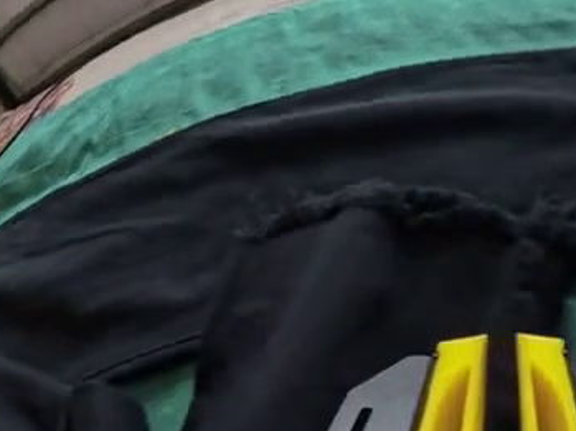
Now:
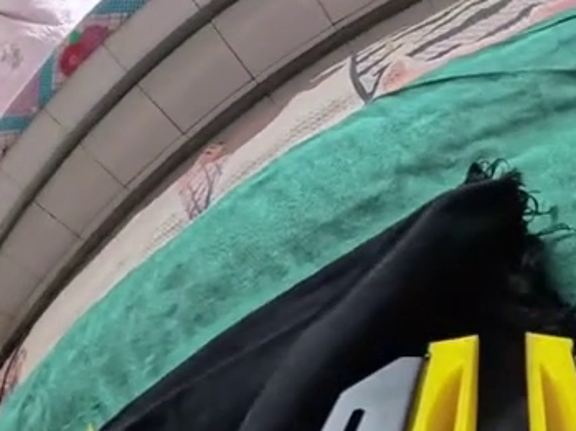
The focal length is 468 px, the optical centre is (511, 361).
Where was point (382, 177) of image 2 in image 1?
[574, 11]
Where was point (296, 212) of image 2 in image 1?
[485, 6]
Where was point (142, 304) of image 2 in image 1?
[275, 40]
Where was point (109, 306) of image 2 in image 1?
[224, 39]
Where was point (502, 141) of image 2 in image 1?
out of view
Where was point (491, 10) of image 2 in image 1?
out of view
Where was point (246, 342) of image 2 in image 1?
[421, 81]
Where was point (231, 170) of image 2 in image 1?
out of view
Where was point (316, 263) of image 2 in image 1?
[500, 49]
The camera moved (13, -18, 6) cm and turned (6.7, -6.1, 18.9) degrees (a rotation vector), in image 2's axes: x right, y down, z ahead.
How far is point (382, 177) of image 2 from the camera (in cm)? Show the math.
Match in image 1: (574, 11)
Lens distortion: too large to triangulate
Estimated depth ≈ 45.2 cm
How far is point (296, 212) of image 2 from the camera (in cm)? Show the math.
Match in image 1: (485, 6)
Lens distortion: too large to triangulate
Estimated depth ≈ 47.8 cm
